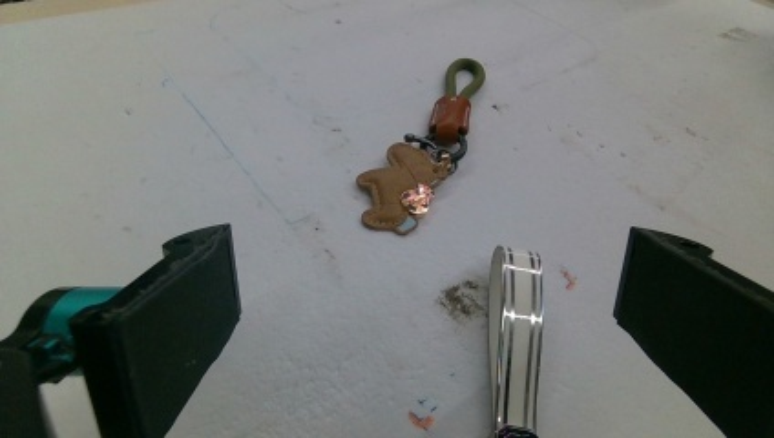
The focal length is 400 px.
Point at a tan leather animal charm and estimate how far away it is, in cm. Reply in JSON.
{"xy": [398, 185], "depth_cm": 20.4}
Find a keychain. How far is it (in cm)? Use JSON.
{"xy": [422, 159], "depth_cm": 21.6}
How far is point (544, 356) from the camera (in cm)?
16.0
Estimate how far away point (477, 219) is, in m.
0.204
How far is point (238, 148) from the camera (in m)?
0.217
